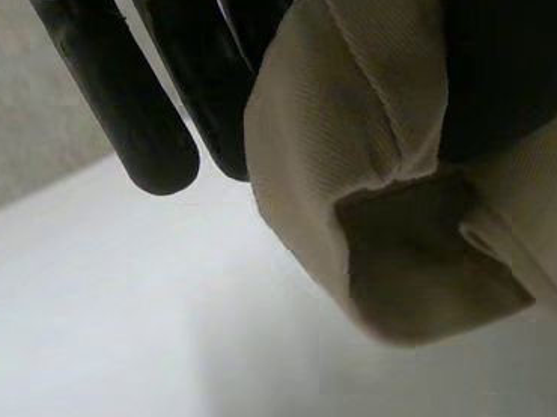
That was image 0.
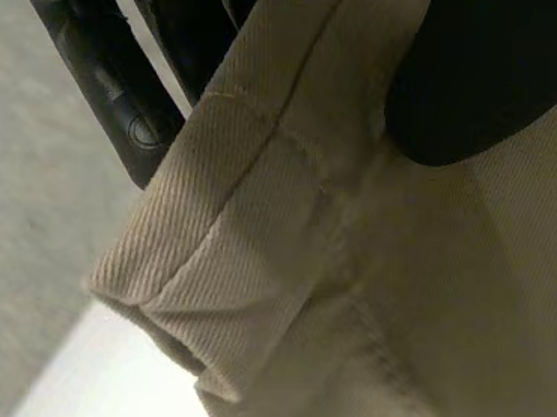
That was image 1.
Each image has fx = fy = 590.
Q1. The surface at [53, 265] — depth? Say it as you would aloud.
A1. six hundred forty-five millimetres

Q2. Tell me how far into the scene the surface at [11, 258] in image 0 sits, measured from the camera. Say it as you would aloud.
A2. four hundred ninety-eight millimetres

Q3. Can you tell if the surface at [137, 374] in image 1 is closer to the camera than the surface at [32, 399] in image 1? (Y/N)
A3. Y

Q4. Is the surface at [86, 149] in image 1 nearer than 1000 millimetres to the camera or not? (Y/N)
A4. Y

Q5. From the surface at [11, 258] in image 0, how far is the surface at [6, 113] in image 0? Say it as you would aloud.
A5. one hundred eighty-one millimetres

